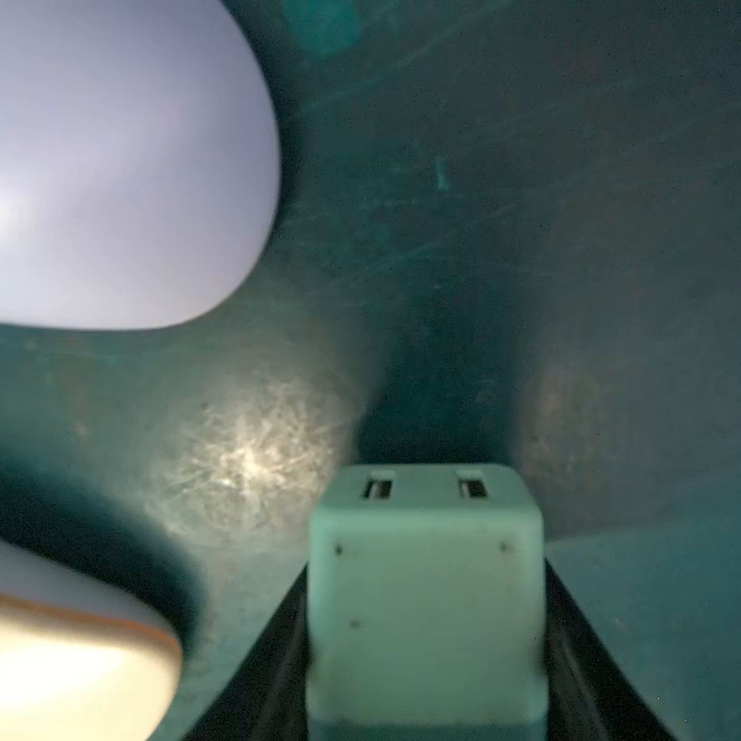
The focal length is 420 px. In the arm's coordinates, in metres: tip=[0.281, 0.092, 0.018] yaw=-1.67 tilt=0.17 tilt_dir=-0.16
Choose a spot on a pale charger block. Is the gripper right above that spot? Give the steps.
Pale charger block: at (425, 616)
Where the gripper would land: (419, 591)
Error right in the image ≈ 0.001 m
Error up in the image ≈ 0.015 m, ignoring height (the point only appears below the landing spot because of the viewpoint)
Image right, in the arm's axes = (cos(yaw), sin(yaw)) = (cos(-1.67), sin(-1.67)) = (-0.099, -0.995)
Image up, in the arm's axes = (-sin(yaw), cos(yaw)) = (0.995, -0.099)
Move = error right × image right + error up × image up = 0.001 × (-0.099, -0.995) + 0.015 × (0.995, -0.099) = (0.015, -0.002) m
New position = tip + move = (0.281, 0.092) + (0.015, -0.002) = (0.296, 0.090) m
Distance to move = √(0.015² + (-0.002)²) = 0.015 m
Lined up (within 0.02 m)? 0.015 < 0.02, so yes
